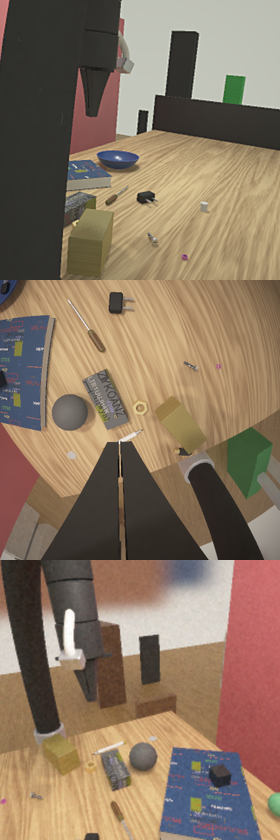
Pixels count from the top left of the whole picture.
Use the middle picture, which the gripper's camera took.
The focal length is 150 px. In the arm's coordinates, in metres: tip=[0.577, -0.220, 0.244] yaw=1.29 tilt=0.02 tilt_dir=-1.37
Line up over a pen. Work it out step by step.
Pen: pixel (127, 437)
Going straight down, the gripper lands at: (119, 388)
Gap right in the picture ≈ 0.014 m
Gap up in the picture ≈ -0.099 m
Picture right, in the arm's axes = (cos(yaw), sin(yaw)) = (cos(1.29), sin(1.29)) = (0.277, 0.961)
Picture up, in the arm's axes = (-sin(yaw), cos(yaw)) = (-0.961, 0.277)
Move = gap right · picture right + gap up · picture up = 0.014 · (0.277, 0.961) + (-0.099) · (-0.961, 0.277) = (0.099, -0.014) m
New position = tip + move = (0.577, -0.220) + (0.099, -0.014) = (0.676, -0.234) m
Distance to move = √(0.099² + (-0.014)²) = 0.100 m
Lined up before moving (within 0.02 m)? 0.100 ≥ 0.02, so no
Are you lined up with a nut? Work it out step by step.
Nut: pixel (140, 410)
Going straight down, the gripper lands at: (119, 388)
Gap right in the picture ≈ 0.038 m
Gap up in the picture ≈ -0.043 m
Picture right, in the arm's axes = (cos(yaw), sin(yaw)) = (cos(1.29), sin(1.29)) = (0.277, 0.961)
Picture up, in the arm's axes = (-sin(yaw), cos(yaw)) = (-0.961, 0.277)
Move = gap right · picture right + gap up · picture up = 0.038 · (0.277, 0.961) + (-0.043) · (-0.961, 0.277) = (0.052, 0.025) m
New position = tip + move = (0.577, -0.220) + (0.052, 0.025) = (0.629, -0.195) m
Distance to move = √(0.052² + 0.025²) = 0.058 m
Lined up (within 0.02 m)? 0.058 ≥ 0.02, so no
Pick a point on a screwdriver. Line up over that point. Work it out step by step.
Screwdriver: pixel (90, 332)
Going straight down, the gripper lands at: (119, 388)
Gap right in the picture ≈ -0.048 m
Gap up in the picture ≈ 0.108 m
Picture right, in the arm's axes = (cos(yaw), sin(yaw)) = (cos(1.29), sin(1.29)) = (0.277, 0.961)
Picture up, in the arm's axes = (-sin(yaw), cos(yaw)) = (-0.961, 0.277)
Move = gap right · picture right + gap up · picture up = -0.048 · (0.277, 0.961) + 0.108 · (-0.961, 0.277) = (-0.117, -0.016) m
New position = tip + move = (0.577, -0.220) + (-0.117, -0.016) = (0.460, -0.236) m
Distance to move = √((-0.117)² + (-0.016)²) = 0.118 m
Lined up before moving (within 0.02 m)? 0.118 ≥ 0.02, so no
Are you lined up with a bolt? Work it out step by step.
Bolt: pixel (191, 366)
Going straight down, the gripper lands at: (119, 388)
Gap right in the picture ≈ 0.136 m
Gap up in the picture ≈ 0.050 m
Picture right, in the arm's axes = (cos(yaw), sin(yaw)) = (cos(1.29), sin(1.29)) = (0.277, 0.961)
Picture up, in the arm's axes = (-sin(yaw), cos(yaw)) = (-0.961, 0.277)
Move = gap right · picture right + gap up · picture up = 0.136 · (0.277, 0.961) + 0.050 · (-0.961, 0.277) = (-0.010, 0.145) m
New position = tip + move = (0.577, -0.220) + (-0.010, 0.145) = (0.567, -0.075) m
Distance to move = √((-0.010)² + 0.145²) = 0.145 m
Lined up (within 0.02 m)? 0.145 ≥ 0.02, so no
